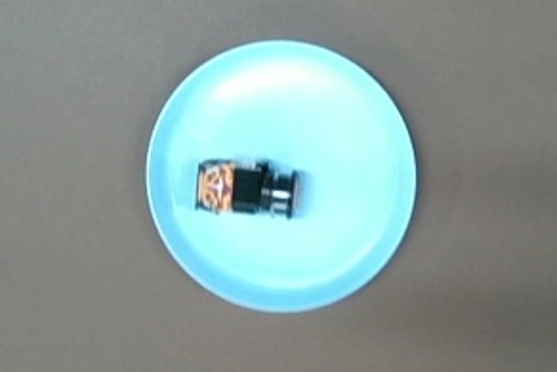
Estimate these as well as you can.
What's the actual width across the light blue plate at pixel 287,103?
The width of the light blue plate at pixel 287,103 is 185 millimeters.
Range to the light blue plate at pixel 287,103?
The camera's distance to the light blue plate at pixel 287,103 comes out to 510 millimeters.
